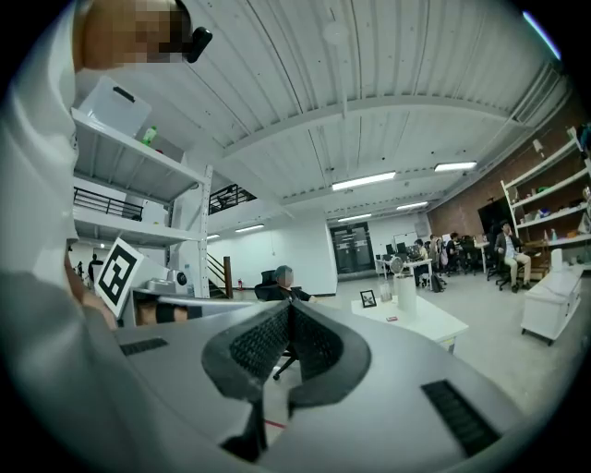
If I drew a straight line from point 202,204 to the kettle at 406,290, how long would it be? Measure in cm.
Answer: 153.5 cm
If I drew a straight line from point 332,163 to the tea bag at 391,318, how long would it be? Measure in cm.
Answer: 251.2 cm
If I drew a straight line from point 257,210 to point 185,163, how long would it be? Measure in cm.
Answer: 284.9 cm
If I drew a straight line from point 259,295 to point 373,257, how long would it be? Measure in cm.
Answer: 517.8 cm
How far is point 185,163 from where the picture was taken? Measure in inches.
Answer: 49.6 in
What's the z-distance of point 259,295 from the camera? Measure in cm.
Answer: 145.9 cm
